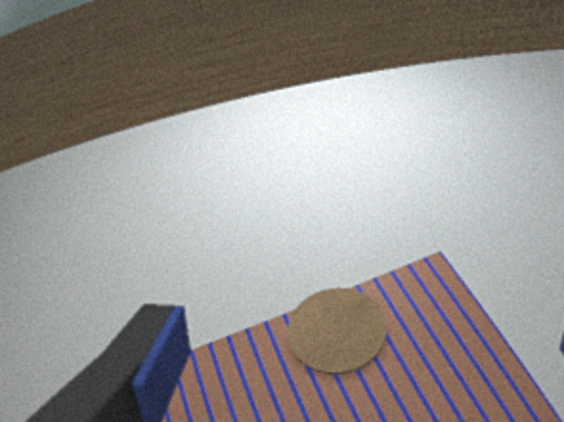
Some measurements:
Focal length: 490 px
* **d(the coaster near x=337, y=331, the spot at pixel x=482, y=77):** 0.54 meters
* **the spot at pixel x=14, y=170-the coaster near x=337, y=331 closer to camera:** the coaster near x=337, y=331
* **the spot at pixel x=482, y=77 distance to camera:** 0.76 meters
